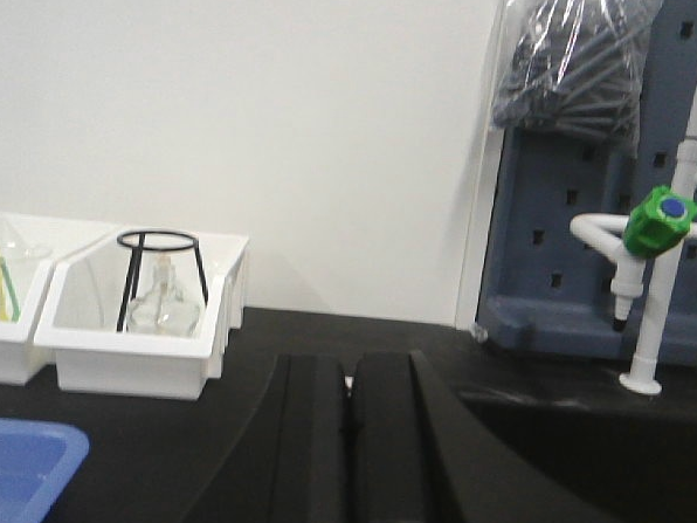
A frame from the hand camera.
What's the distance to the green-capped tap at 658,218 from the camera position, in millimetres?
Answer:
433 mm.
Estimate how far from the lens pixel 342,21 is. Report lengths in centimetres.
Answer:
72.1 cm.
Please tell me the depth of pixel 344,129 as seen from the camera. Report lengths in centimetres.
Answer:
75.5 cm.
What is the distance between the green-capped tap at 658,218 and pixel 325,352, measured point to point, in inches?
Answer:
15.2 in.
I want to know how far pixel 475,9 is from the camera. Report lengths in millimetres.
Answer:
719 mm.
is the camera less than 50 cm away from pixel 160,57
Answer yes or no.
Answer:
No.
